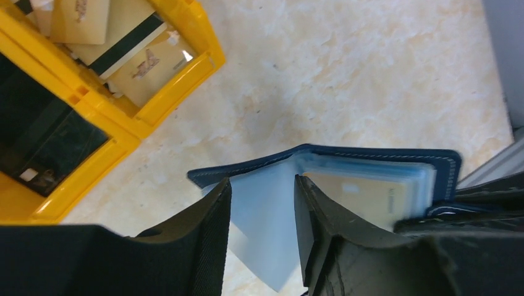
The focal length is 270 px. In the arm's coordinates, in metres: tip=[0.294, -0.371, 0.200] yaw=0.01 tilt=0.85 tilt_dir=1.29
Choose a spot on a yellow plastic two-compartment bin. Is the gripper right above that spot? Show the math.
Yellow plastic two-compartment bin: pixel (128, 123)
Spot straight below the gripper: (260, 179)
Offset right in the image ≈ -0.090 m
Offset up in the image ≈ 0.036 m
Image right, in the arm's axes = (cos(yaw), sin(yaw)) = (cos(0.01), sin(0.01)) = (1.000, 0.010)
Image up, in the arm's axes = (-sin(yaw), cos(yaw)) = (-0.010, 1.000)
Move = offset right · image right + offset up · image up = -0.090 · (1.000, 0.010) + 0.036 · (-0.010, 1.000) = (-0.090, 0.035) m
Goal = tip + move = (0.294, -0.371) + (-0.090, 0.035) = (0.204, -0.336) m
Distance to move = √((-0.090)² + 0.035²) = 0.097 m
Lined up (within 0.02 m)? 0.097 ≥ 0.02, so no
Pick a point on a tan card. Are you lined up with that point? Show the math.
Tan card: pixel (79, 21)
Spot straight below the gripper: (260, 179)
Offset right in the image ≈ -0.131 m
Offset up in the image ≈ 0.128 m
Image right, in the arm's axes = (cos(yaw), sin(yaw)) = (cos(0.01), sin(0.01)) = (1.000, 0.010)
Image up, in the arm's axes = (-sin(yaw), cos(yaw)) = (-0.010, 1.000)
Move = offset right · image right + offset up · image up = -0.131 · (1.000, 0.010) + 0.128 · (-0.010, 1.000) = (-0.132, 0.127) m
Goal = tip + move = (0.294, -0.371) + (-0.132, 0.127) = (0.162, -0.244) m
Distance to move = √((-0.132)² + 0.127²) = 0.183 m
Lined up (within 0.02 m)? 0.183 ≥ 0.02, so no
